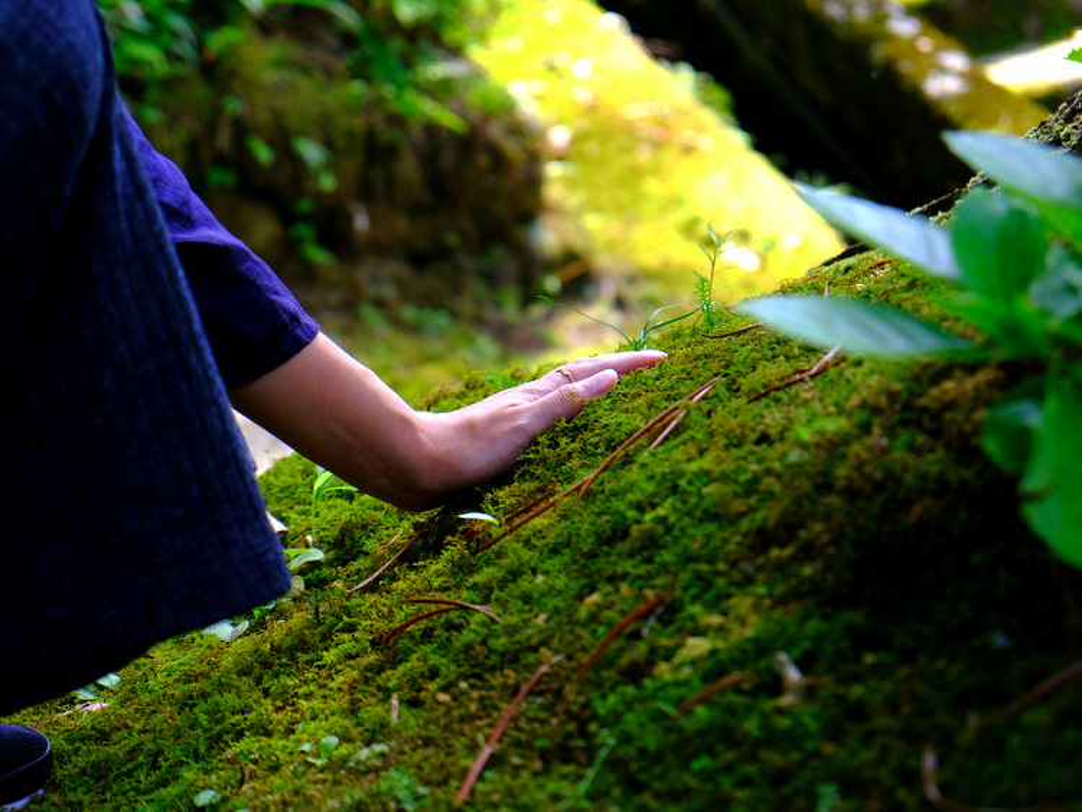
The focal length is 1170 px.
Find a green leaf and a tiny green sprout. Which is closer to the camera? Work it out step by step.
Green leaf: pixel (851, 325), depth ~ 53.6 cm
Tiny green sprout: pixel (645, 328), depth ~ 89.2 cm
Compare the depths: 53.6 < 89.2
Answer: green leaf
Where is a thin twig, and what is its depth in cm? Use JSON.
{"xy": [596, 470], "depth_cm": 74.1}
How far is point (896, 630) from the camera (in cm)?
56.7
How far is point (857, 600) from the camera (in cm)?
58.5
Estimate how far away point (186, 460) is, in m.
0.66
